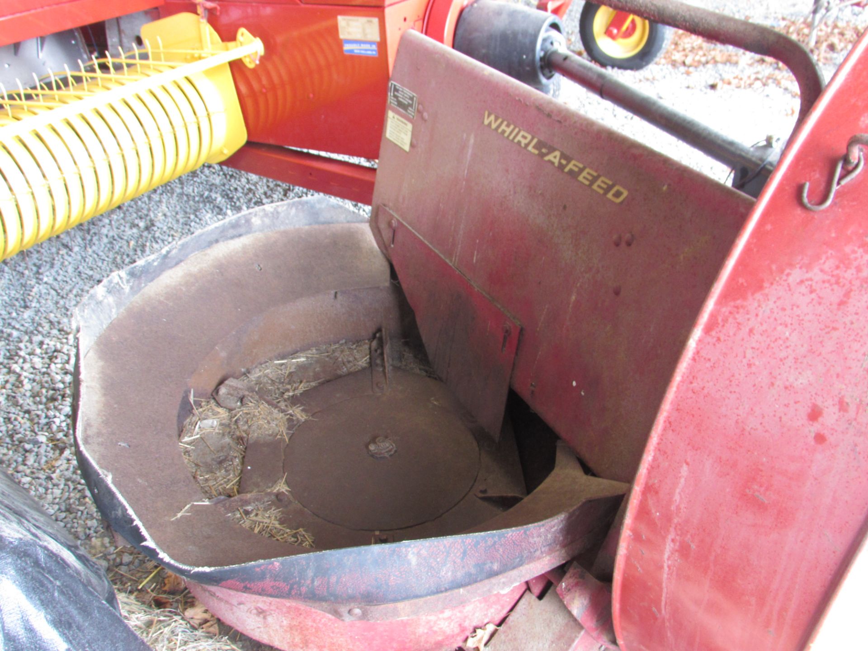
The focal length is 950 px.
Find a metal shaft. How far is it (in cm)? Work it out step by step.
Pixel: (656, 111)
Edge pixels: (549, 54), (759, 167)
Size in the image = sqrt((759 - 549)**2 + (167 - 54)**2) = 238 px
True size ~ 68.8 cm
Distance from the camera = focal length * true size / size in the image = 950 * 68.8 / 238 = 274.6 cm
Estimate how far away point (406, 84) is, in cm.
260.0
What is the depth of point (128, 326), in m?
2.558
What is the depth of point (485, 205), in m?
2.402
